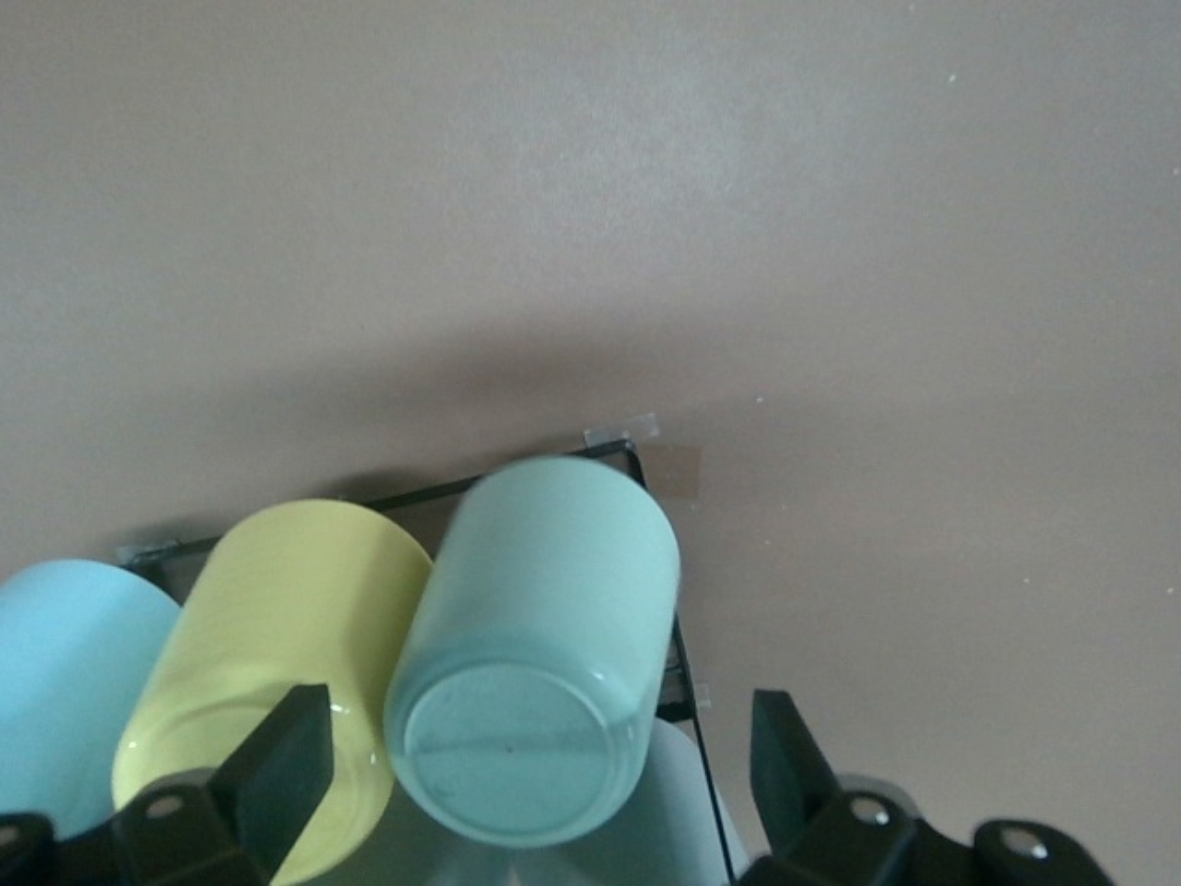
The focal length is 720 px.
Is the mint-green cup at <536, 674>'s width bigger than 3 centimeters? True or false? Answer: true
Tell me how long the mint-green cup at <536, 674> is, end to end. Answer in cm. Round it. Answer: 10 centimeters
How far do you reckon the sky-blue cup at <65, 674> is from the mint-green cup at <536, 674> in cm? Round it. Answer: 13 centimeters
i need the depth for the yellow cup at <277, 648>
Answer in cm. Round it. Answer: 17 centimeters
